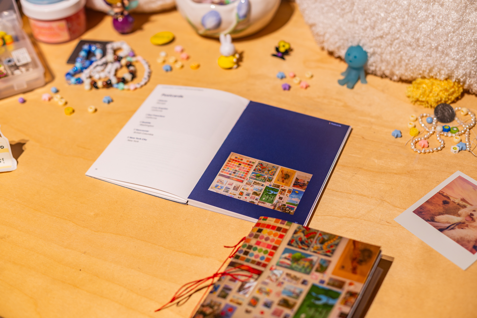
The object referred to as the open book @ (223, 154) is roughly 234 mm long.
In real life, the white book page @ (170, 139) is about 180 mm long.
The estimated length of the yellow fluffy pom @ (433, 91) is 62 mm.
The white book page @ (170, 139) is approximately 104 mm in width.
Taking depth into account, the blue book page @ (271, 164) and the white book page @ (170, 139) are 114 mm apart.
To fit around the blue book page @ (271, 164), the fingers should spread 130 mm.
